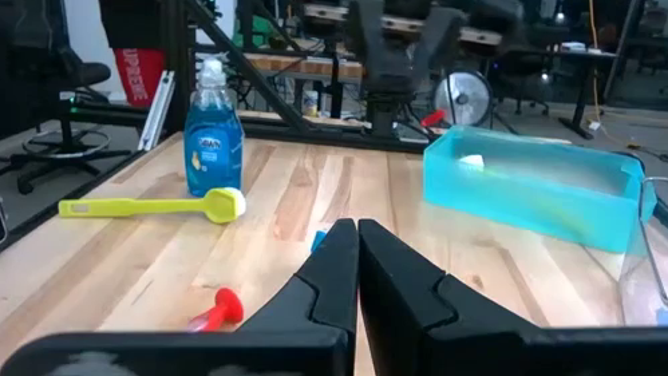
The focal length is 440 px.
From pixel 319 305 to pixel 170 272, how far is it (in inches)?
14.33

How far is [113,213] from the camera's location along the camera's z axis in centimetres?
47.3

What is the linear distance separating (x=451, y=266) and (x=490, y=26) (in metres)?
0.23

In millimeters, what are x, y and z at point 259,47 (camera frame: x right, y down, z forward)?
(-361, -676, 2058)

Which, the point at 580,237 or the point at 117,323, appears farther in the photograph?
the point at 580,237

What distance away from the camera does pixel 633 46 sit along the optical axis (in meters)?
4.20

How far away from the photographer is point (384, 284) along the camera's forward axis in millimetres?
80

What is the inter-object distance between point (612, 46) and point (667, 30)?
0.53 m

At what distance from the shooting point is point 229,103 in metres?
0.51

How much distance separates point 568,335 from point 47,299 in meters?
0.40

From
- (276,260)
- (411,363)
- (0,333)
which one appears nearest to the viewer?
(411,363)

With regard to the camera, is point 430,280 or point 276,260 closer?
point 430,280

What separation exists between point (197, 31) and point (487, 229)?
56.5cm

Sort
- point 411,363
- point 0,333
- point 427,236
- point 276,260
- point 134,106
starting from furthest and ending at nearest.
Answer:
point 134,106
point 427,236
point 276,260
point 0,333
point 411,363

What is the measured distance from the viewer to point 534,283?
428 millimetres

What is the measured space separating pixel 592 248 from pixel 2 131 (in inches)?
147.21

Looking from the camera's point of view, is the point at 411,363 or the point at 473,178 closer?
the point at 411,363

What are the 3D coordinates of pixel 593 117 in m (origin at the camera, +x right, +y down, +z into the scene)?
(2.612, -0.717, 4.384)

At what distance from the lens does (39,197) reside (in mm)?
2342

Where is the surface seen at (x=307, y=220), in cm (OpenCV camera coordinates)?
(-3.1, 3.7, 50.9)

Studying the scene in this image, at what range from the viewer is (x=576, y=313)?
39.0 centimetres

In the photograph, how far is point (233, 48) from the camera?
73.7 centimetres

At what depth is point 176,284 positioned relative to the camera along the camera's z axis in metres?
0.38
